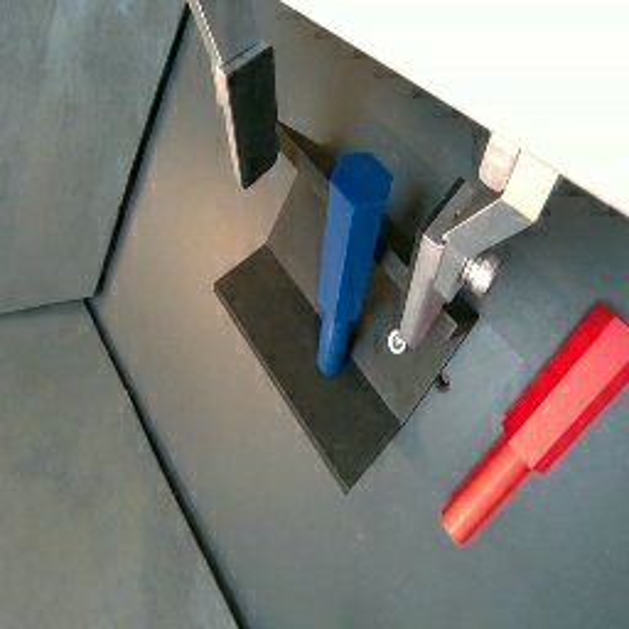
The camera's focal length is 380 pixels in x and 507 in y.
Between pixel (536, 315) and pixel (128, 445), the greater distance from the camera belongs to pixel (128, 445).
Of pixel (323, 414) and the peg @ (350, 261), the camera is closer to the peg @ (350, 261).
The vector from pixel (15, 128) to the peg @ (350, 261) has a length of 31.7 cm.
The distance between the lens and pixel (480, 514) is 17.5 cm.
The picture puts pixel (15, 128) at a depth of 30.9 cm.
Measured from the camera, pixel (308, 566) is 24.9 cm away.
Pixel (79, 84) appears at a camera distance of 30.0 cm.
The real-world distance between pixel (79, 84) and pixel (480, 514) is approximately 35.3 cm.
